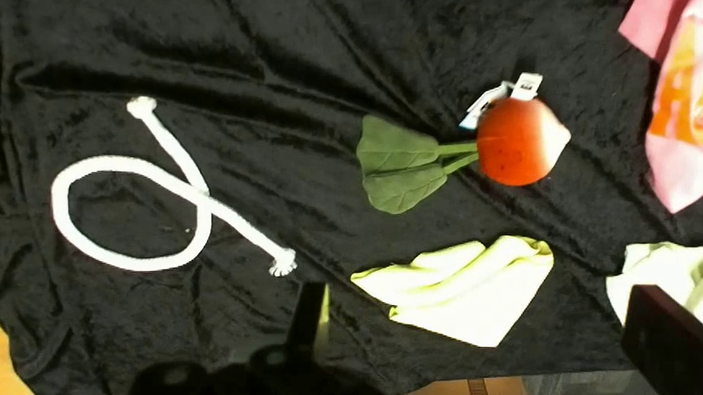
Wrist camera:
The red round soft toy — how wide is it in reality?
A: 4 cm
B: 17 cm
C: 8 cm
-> C: 8 cm
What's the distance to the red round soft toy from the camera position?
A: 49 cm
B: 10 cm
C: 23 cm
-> A: 49 cm
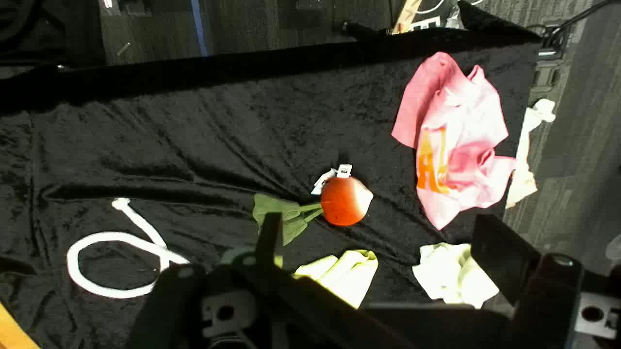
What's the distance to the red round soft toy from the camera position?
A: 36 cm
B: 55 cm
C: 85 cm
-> B: 55 cm
